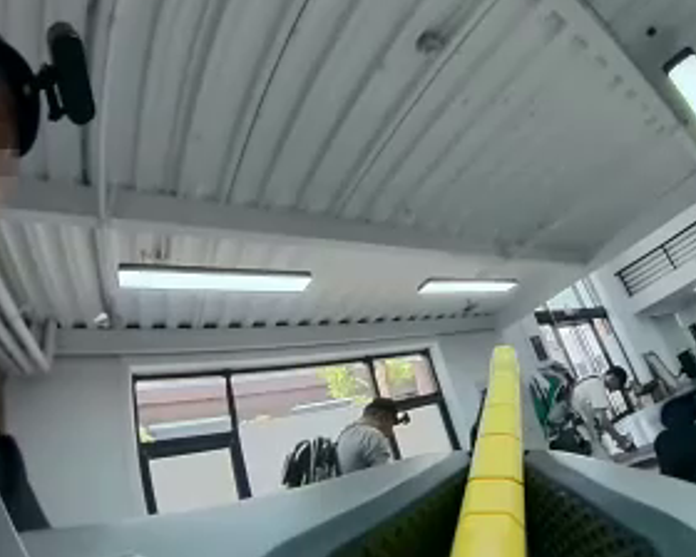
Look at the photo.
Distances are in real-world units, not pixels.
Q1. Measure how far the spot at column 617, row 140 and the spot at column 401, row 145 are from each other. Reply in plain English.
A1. Approximately 179cm.

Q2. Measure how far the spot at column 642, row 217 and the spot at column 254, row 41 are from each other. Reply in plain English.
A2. Approximately 430cm.

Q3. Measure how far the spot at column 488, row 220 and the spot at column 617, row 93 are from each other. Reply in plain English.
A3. Approximately 152cm.

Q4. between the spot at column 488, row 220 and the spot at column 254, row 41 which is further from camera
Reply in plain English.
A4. I think the spot at column 488, row 220.

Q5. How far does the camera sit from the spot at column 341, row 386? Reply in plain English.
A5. I'd say 453cm.

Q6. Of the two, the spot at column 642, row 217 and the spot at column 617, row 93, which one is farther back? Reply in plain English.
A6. The more distant is the spot at column 642, row 217.

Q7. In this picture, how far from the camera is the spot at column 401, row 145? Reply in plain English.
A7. It's about 219cm away.

